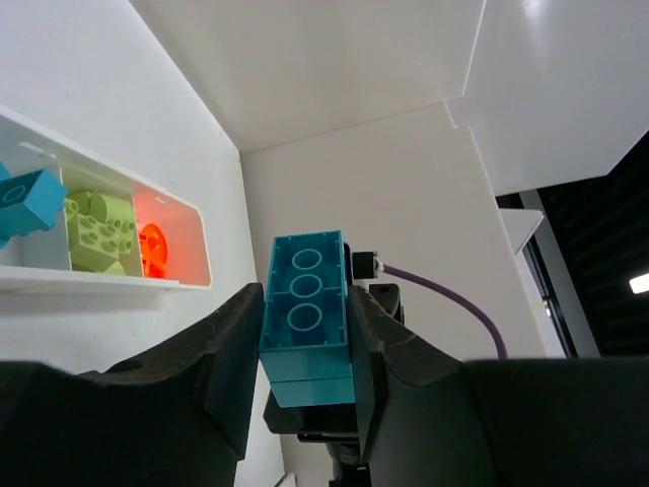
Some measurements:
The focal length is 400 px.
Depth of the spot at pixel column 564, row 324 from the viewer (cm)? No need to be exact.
approx. 335 cm
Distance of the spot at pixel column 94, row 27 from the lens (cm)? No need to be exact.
approx. 44 cm
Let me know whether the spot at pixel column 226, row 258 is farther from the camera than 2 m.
no
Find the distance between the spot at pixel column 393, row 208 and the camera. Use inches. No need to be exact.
approx. 35 in
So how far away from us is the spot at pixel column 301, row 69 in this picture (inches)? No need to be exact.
approx. 30 in
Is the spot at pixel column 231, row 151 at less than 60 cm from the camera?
no
